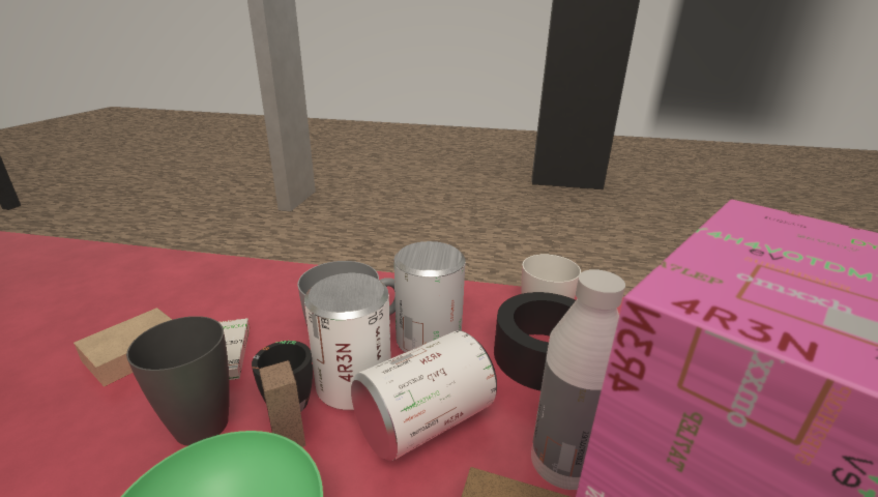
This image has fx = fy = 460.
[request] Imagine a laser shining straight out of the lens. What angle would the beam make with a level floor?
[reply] around 27°
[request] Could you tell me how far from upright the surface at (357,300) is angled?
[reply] around 90°
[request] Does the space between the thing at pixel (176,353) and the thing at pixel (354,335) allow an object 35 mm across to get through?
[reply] yep
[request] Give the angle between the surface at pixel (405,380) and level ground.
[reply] around 18°
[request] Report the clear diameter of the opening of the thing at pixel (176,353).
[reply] around 66 mm
